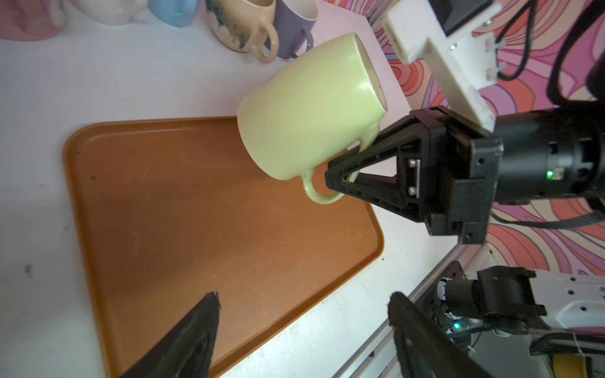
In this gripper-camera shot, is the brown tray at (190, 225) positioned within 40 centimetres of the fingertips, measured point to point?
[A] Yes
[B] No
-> A
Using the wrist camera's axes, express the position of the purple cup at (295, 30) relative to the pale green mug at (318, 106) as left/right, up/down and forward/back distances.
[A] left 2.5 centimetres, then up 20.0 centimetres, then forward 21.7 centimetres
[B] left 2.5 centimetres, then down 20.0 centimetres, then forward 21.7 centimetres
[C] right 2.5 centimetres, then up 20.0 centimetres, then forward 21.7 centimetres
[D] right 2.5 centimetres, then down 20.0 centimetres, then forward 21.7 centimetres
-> A
